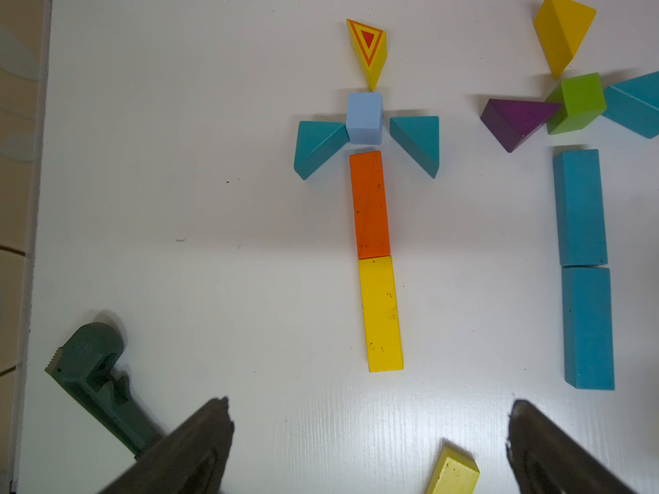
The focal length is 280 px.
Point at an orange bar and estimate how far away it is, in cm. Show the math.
Pixel: (365, 163)
Edges: (365, 153), (374, 257)
Span in the image = sqrt((374 - 365)**2 + (257 - 153)**2) = 104 px
Real span ~ 8.8 cm
Depth = focal length * real span / span in the image = 280 * 8.8 / 104 = 23.7 cm
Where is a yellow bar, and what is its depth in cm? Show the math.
Pixel: (382, 331)
Edges: (363, 316), (397, 312)
Span in the image = sqrt((397 - 363)**2 + (316 - 312)**2) = 34 px
Real span ~ 2.9 cm
Depth = focal length * real span / span in the image = 280 * 2.9 / 34 = 23.9 cm
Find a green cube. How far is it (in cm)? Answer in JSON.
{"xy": [580, 94], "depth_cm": 22.5}
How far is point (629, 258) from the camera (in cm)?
23.9
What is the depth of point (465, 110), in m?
0.264
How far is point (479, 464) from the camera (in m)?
0.238
